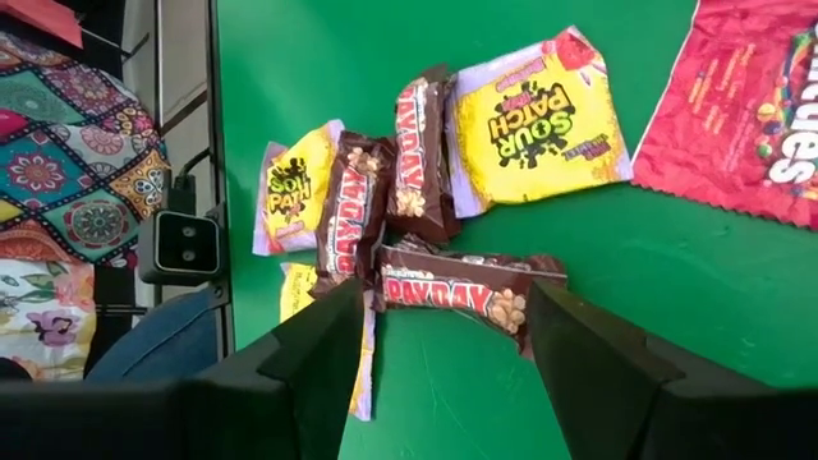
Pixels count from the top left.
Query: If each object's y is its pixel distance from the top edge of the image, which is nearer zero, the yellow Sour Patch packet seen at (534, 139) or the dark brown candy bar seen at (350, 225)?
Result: the yellow Sour Patch packet
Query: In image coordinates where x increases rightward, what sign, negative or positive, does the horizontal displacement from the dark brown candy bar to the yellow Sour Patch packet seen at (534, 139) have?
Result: positive
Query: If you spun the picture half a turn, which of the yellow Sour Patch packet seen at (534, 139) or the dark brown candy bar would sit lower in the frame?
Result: the yellow Sour Patch packet
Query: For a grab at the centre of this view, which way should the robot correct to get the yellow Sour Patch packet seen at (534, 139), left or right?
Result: right
